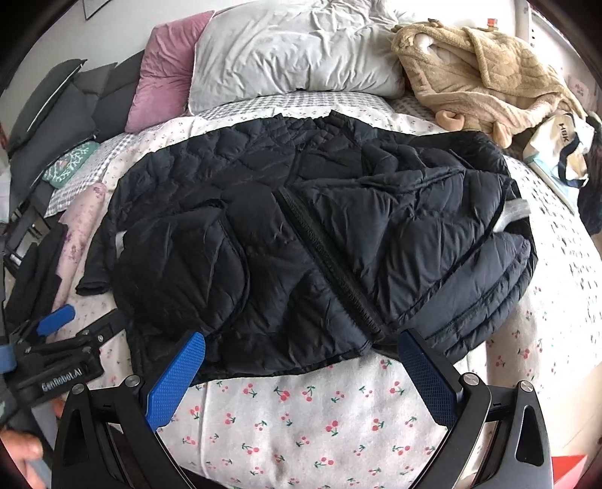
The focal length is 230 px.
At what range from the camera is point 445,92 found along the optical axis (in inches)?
16.84

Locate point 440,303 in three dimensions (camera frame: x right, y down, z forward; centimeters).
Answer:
(10.1, 3.1, 14.6)

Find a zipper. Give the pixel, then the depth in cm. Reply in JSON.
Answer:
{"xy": [331, 263], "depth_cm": 15.5}

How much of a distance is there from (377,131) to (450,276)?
0.396m

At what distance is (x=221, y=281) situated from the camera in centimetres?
18.1

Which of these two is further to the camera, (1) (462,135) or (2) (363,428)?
(1) (462,135)

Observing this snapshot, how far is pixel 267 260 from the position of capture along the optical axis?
0.170 m

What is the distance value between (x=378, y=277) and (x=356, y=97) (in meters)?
0.765

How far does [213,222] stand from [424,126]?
0.567 metres

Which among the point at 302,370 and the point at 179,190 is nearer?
the point at 302,370

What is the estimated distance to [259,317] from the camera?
0.172 m

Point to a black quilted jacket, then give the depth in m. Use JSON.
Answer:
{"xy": [309, 241], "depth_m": 0.162}

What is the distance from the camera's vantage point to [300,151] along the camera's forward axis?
1.350ft

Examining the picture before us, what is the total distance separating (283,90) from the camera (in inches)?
26.18

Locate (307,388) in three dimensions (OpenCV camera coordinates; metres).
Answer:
(0.006, 0.119, 0.193)

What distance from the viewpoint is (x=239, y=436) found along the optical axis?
0.577 ft

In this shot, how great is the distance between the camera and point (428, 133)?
445 mm

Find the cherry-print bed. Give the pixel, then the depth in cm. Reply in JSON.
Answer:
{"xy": [320, 414], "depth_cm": 17.8}

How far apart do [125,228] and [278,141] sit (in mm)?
359

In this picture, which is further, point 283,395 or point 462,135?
point 462,135
